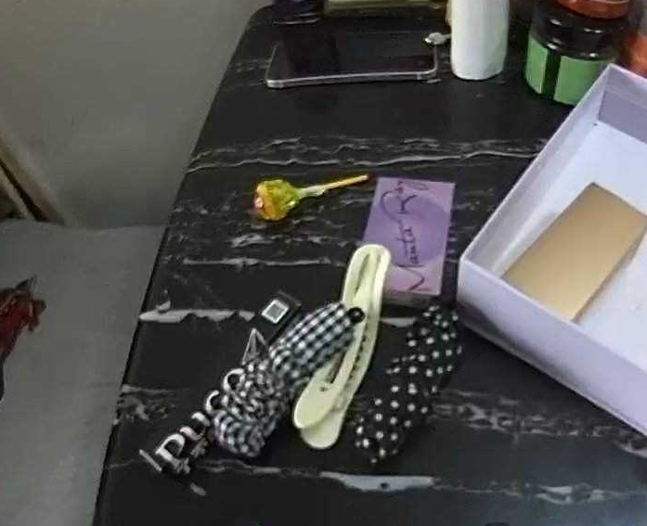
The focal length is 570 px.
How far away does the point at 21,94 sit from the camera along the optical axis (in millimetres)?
717

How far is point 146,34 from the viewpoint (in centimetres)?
63.6

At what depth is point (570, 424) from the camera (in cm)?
27.4

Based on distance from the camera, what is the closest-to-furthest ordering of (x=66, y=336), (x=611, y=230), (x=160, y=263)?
(x=611, y=230) → (x=160, y=263) → (x=66, y=336)

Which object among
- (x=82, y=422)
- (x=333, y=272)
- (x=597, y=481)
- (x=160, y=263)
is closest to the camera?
(x=597, y=481)

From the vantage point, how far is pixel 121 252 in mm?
784

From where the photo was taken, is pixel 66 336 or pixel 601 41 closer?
pixel 601 41

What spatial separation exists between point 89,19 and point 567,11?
53.3 cm

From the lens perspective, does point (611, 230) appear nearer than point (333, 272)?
Yes

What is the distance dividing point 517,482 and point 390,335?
11.0 centimetres

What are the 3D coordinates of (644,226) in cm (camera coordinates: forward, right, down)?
(29.3, 18.3, -2.8)

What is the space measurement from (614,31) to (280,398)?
34.7 cm

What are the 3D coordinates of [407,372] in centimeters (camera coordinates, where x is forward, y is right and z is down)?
(28.4, 4.3, 5.5)

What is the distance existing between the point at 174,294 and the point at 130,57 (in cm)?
44.2

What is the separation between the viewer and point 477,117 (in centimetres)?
42.2

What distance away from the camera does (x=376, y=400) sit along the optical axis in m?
0.284

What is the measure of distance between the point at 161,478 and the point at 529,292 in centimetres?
22.3

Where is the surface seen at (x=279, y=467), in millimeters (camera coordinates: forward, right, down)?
(287, -24, 107)

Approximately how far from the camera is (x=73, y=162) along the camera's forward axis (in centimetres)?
83.4

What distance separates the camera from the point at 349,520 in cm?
26.4

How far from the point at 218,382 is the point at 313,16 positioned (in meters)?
0.392

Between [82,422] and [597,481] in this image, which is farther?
[82,422]

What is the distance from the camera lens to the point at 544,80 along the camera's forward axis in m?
0.409
